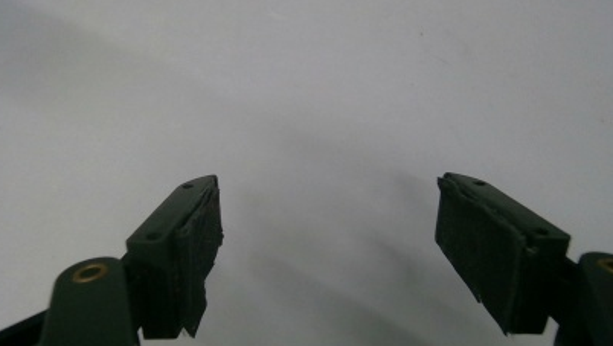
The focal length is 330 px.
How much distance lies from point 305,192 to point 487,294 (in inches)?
2.87

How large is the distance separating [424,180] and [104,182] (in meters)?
0.132

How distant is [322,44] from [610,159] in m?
0.140

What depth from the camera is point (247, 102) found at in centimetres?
15.2

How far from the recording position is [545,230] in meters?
0.068

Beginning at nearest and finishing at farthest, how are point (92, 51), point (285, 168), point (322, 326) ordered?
point (322, 326) → point (285, 168) → point (92, 51)

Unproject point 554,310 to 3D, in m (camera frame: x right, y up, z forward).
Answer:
(0.050, -0.028, 0.067)

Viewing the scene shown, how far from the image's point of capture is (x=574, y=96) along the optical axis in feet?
0.529

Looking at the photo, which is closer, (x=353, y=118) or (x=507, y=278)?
(x=507, y=278)

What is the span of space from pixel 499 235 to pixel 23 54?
221 millimetres

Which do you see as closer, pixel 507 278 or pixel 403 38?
pixel 507 278

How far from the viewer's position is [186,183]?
0.089m

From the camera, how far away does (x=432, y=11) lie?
7.23 inches

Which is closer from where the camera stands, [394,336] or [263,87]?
[394,336]

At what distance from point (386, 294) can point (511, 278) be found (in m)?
0.054

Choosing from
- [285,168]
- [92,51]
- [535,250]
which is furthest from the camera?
[92,51]

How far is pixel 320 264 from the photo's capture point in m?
0.121

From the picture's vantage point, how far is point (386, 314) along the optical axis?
4.51 inches

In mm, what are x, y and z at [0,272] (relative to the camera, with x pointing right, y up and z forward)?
(-112, -36, 119)

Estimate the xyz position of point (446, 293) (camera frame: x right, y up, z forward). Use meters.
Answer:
(0.050, -0.043, 0.119)

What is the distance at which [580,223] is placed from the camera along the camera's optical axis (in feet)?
0.434

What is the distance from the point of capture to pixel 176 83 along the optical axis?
6.19 inches

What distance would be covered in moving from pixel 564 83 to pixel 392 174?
10.6 centimetres
